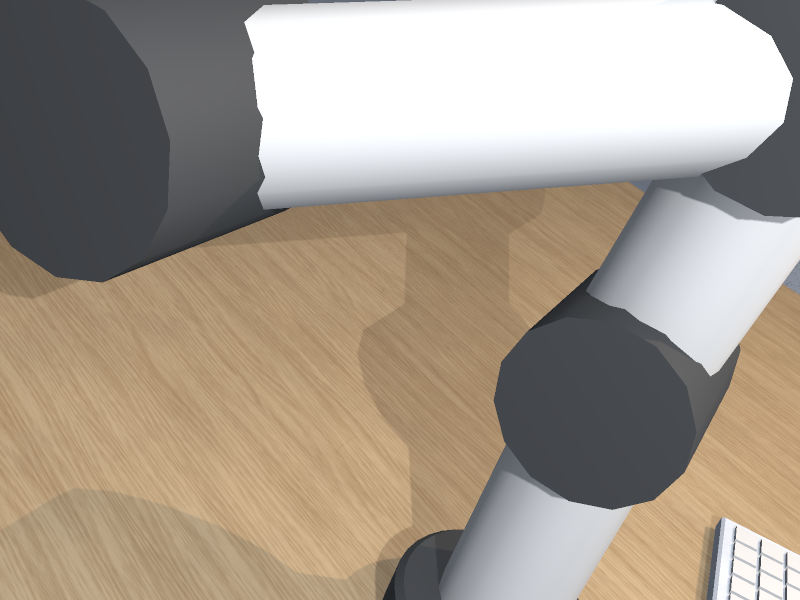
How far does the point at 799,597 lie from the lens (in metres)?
0.642

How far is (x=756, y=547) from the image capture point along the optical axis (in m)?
0.674

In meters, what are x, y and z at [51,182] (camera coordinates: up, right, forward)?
(0.035, -0.104, 0.287)

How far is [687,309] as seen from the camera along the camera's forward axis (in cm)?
38.9

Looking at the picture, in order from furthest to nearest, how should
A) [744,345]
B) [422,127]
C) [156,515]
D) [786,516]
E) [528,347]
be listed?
[744,345]
[786,516]
[156,515]
[528,347]
[422,127]

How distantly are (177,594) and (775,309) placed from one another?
824 millimetres

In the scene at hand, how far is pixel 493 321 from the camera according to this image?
0.864 meters

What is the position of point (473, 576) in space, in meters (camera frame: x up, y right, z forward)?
(-0.140, 0.037, 0.488)

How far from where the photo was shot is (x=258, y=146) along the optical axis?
0.297 m

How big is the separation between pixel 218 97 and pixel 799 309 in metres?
0.999

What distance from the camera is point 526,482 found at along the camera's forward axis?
17.87 inches

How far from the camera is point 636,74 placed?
0.319m

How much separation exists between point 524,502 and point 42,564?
247 mm

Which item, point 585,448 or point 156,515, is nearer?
point 585,448

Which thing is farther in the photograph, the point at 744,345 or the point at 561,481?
the point at 744,345

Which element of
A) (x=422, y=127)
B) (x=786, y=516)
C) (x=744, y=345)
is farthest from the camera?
(x=744, y=345)

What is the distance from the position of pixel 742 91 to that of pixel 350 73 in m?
0.135

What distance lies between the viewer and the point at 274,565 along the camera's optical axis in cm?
54.2

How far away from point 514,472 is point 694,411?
10.3cm

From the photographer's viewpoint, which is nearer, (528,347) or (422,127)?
(422,127)

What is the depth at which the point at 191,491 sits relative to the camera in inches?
22.42

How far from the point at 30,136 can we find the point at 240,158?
0.062 m

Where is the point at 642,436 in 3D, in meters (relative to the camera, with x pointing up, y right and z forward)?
(-0.056, 0.100, 0.399)
